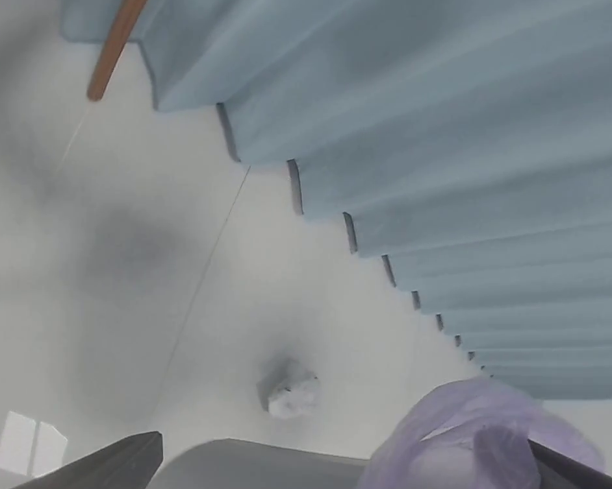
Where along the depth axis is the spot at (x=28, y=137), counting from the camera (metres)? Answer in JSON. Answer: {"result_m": 0.402}
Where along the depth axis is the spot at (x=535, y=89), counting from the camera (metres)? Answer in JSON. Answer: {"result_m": 0.409}
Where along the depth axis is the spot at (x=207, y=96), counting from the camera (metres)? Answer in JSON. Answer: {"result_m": 0.571}
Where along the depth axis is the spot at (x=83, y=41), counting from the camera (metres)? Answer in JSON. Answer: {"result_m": 0.469}
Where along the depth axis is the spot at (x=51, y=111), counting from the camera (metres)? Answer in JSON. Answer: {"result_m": 0.430}
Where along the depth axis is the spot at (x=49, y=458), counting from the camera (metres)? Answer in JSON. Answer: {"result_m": 0.336}
